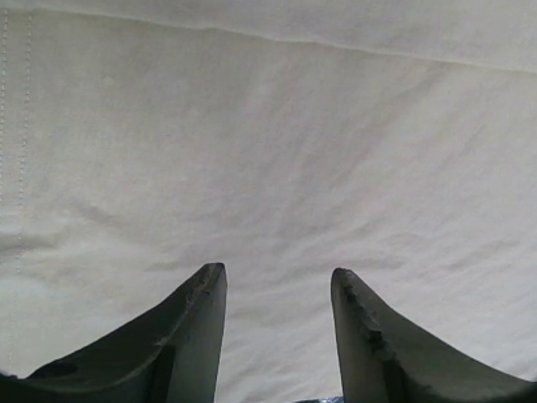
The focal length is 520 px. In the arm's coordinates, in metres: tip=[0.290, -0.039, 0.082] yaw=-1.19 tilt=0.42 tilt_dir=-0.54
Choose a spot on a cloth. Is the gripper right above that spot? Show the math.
Cloth: at (114, 152)
Going straight down, the gripper lands at: (220, 158)
Error right in the picture ≈ -0.039 m
Error up in the picture ≈ 0.009 m
Picture right, in the arm's axes = (cos(yaw), sin(yaw)) = (cos(-1.19), sin(-1.19)) = (0.372, -0.928)
Picture up, in the arm's axes = (-sin(yaw), cos(yaw)) = (0.928, 0.372)
Move = error right × picture right + error up × picture up = -0.039 × (0.372, -0.928) + 0.009 × (0.928, 0.372) = (-0.006, 0.040) m
New position = tip + move = (0.290, -0.039) + (-0.006, 0.040) = (0.284, 0.001) m
Distance to move = √((-0.006)² + 0.040²) = 0.040 m
Lined up (within 0.02 m)? 0.040 ≥ 0.02, so no
